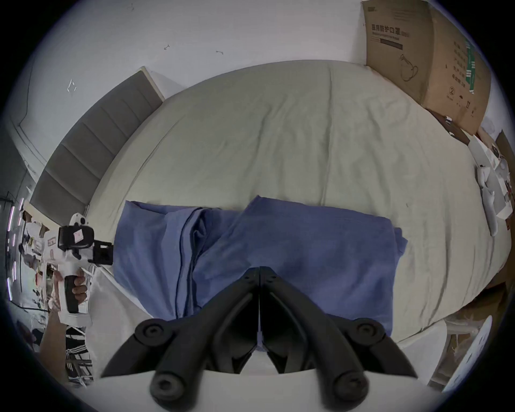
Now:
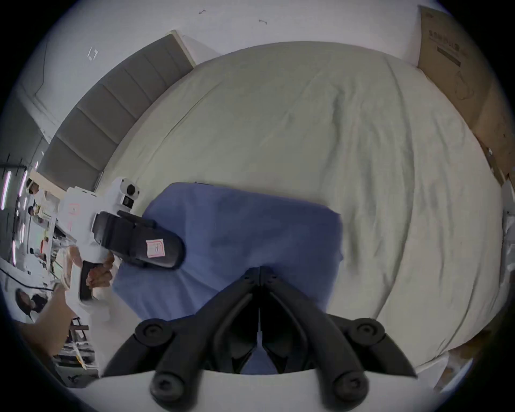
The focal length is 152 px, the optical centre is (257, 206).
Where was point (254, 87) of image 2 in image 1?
[205, 119]
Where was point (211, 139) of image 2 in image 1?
[171, 167]
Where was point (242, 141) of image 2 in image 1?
[191, 166]
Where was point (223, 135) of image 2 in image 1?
[179, 163]
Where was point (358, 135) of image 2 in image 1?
[277, 142]
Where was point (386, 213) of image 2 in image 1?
[297, 196]
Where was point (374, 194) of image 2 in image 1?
[285, 184]
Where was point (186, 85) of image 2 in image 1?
[155, 121]
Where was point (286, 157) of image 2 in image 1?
[219, 172]
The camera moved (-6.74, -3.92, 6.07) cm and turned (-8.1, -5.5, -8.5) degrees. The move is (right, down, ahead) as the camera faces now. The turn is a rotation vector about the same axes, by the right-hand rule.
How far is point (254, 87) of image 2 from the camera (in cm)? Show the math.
In image 1: (205, 119)
Lens distortion: too large to triangulate
Estimated depth ≈ 29.2 cm
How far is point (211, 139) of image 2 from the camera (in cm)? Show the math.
In image 1: (171, 167)
Lens distortion: too large to triangulate
Estimated depth ≈ 24.7 cm
